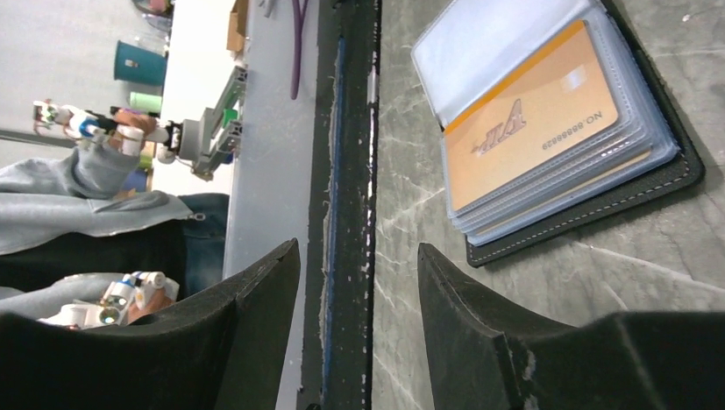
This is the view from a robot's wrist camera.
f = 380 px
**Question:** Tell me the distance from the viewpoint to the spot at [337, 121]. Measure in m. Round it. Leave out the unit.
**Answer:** 0.37

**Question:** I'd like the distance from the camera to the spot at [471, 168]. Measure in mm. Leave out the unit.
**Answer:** 189

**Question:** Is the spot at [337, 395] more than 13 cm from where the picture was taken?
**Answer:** yes

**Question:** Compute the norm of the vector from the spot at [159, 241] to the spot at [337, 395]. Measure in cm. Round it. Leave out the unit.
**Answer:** 82

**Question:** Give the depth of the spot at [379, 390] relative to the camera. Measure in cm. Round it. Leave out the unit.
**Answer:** 27

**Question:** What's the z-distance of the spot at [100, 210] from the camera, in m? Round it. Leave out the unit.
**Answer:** 0.92

